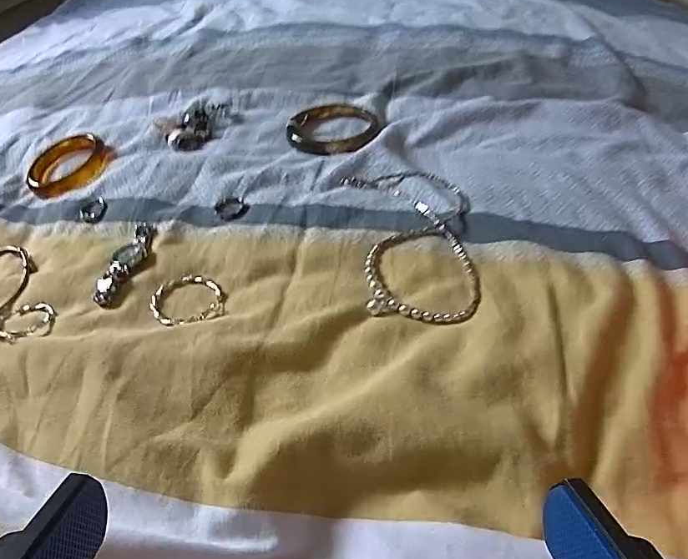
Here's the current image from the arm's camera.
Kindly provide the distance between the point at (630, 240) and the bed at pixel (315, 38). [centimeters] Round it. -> approx. 47 centimeters
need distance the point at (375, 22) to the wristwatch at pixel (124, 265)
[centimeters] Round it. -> approx. 54 centimeters
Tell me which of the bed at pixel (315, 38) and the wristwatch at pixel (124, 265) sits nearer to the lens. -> the wristwatch
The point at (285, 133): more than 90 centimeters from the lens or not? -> no
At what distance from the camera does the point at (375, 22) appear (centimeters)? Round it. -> approx. 66 centimeters
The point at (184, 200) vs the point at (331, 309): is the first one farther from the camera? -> yes
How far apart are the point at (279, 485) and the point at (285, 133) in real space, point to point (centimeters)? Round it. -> approx. 30 centimeters
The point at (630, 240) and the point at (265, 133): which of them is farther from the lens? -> the point at (265, 133)
